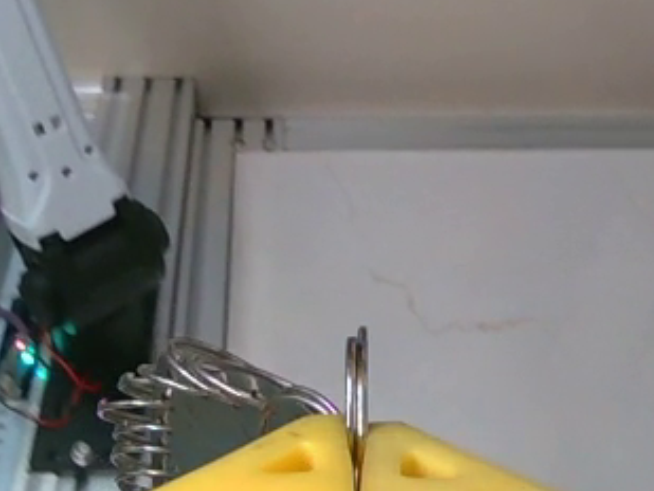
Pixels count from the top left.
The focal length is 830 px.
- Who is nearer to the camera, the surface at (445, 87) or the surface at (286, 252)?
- The surface at (286, 252).
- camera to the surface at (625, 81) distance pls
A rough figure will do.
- Around 855 millimeters.
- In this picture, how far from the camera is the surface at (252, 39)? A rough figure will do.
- Around 789 millimeters.
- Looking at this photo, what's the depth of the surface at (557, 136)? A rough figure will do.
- Around 838 millimeters.
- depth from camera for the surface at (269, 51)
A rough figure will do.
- Around 801 millimeters.
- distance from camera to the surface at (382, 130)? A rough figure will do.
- Around 827 millimeters.
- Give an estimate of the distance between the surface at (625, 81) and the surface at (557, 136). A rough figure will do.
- Around 101 millimeters.
